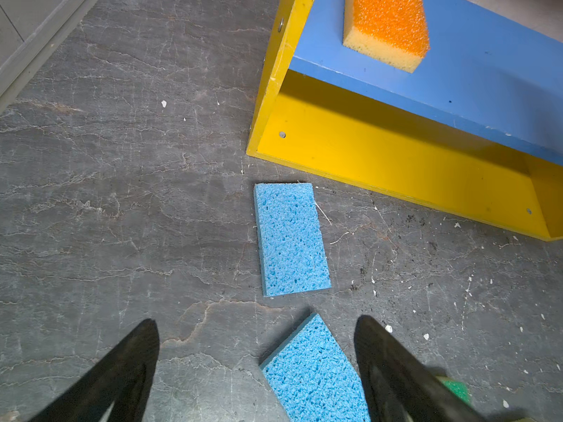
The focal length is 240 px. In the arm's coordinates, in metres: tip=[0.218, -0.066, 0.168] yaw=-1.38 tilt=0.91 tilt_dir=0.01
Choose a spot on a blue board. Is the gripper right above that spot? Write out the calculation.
Blue board: at (499, 81)
Spot straight below the gripper: (217, 323)
Offset right in the image ≈ 0.262 m
Offset up in the image ≈ 0.211 m
Image right, in the arm's axes = (cos(yaw), sin(yaw)) = (cos(-1.38), sin(-1.38)) = (0.190, -0.982)
Image up, in the arm's axes = (-sin(yaw), cos(yaw)) = (0.982, 0.190)
Move = offset right · image right + offset up · image up = 0.262 · (0.190, -0.982) + 0.211 · (0.982, 0.190) = (0.257, -0.217) m
Target = tip + move = (0.218, -0.066) + (0.257, -0.217) = (0.475, -0.283) m
Length of the move = √(0.257² + (-0.217)²) = 0.336 m
Lined up (within 0.02 m)? 0.336 ≥ 0.02, so no
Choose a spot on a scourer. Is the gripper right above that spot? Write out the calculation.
Scourer: at (294, 269)
Spot straight below the gripper: (217, 323)
Offset right in the image ≈ 0.079 m
Offset up in the image ≈ 0.049 m
Image right, in the arm's axes = (cos(yaw), sin(yaw)) = (cos(-1.38), sin(-1.38)) = (0.190, -0.982)
Image up, in the arm's axes = (-sin(yaw), cos(yaw)) = (0.982, 0.190)
Move = offset right · image right + offset up · image up = 0.079 · (0.190, -0.982) + 0.049 · (0.982, 0.190) = (0.063, -0.068) m
Target = tip + move = (0.218, -0.066) + (0.063, -0.068) = (0.281, -0.134) m
Length of the move = √(0.063² + (-0.068)²) = 0.093 m
Lined up (within 0.02 m)? 0.093 ≥ 0.02, so no
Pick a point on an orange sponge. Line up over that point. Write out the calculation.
Orange sponge: at (386, 26)
Spot straight below the gripper: (217, 323)
Offset right in the image ≈ 0.112 m
Offset up in the image ≈ 0.214 m
Image right, in the arm's axes = (cos(yaw), sin(yaw)) = (cos(-1.38), sin(-1.38)) = (0.190, -0.982)
Image up, in the arm's axes = (-sin(yaw), cos(yaw)) = (0.982, 0.190)
Move = offset right · image right + offset up · image up = 0.112 · (0.190, -0.982) + 0.214 · (0.982, 0.190) = (0.231, -0.069) m
Target = tip + move = (0.218, -0.066) + (0.231, -0.069) = (0.449, -0.135) m
Length of the move = √(0.231² + (-0.069)²) = 0.241 m
Lined up before moving (within 0.02 m)? 0.241 ≥ 0.02, so no
